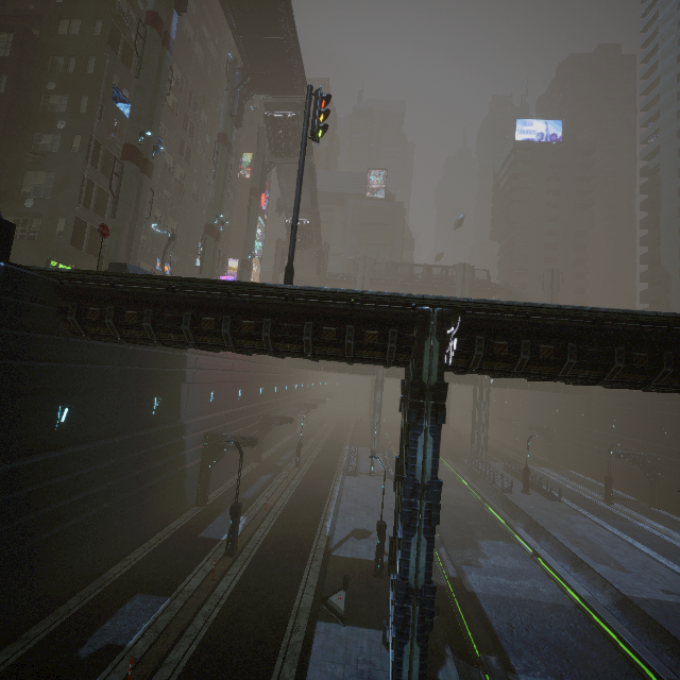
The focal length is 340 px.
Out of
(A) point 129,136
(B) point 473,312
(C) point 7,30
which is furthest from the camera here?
(C) point 7,30

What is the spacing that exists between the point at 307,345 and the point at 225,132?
30551mm

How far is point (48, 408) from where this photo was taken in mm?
11820

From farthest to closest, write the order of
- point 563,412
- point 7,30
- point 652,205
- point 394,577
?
point 652,205, point 563,412, point 7,30, point 394,577

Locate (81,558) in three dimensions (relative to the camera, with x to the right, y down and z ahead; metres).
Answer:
(-10.53, 8.89, 13.84)

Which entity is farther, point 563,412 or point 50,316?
point 563,412

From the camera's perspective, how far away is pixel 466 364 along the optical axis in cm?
1088

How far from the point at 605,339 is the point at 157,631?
17847mm

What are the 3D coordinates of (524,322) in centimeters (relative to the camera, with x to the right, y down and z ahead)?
(551, -52, 1016)

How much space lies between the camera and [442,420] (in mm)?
10555

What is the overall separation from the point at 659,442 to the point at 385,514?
94.9 feet

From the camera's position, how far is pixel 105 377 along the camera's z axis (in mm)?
14039

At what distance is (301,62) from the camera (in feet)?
107

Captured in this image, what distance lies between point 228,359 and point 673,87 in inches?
2980

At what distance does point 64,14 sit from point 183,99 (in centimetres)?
1242

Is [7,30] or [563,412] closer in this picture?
[7,30]

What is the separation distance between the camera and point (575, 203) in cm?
7150

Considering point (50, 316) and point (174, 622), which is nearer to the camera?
point (50, 316)

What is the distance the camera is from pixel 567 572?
1961 cm

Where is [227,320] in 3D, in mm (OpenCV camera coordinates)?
(-3611, -633, 10953)

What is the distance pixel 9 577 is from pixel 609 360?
19.8 metres

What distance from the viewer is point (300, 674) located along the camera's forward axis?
10922 mm

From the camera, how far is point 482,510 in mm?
30406
